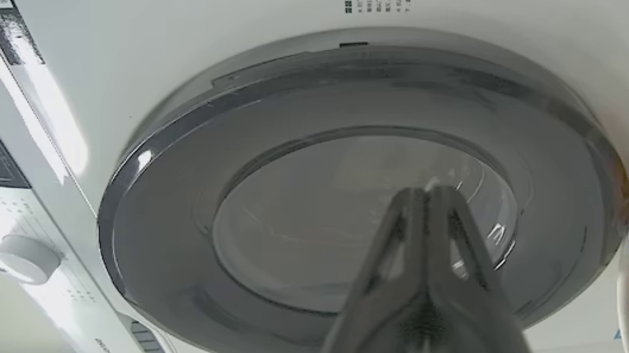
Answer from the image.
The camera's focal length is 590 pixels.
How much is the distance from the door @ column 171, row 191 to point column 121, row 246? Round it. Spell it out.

eight centimetres

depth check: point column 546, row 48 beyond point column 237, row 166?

no

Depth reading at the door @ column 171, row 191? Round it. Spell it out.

fifty-one centimetres

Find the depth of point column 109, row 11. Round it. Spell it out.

forty-two centimetres

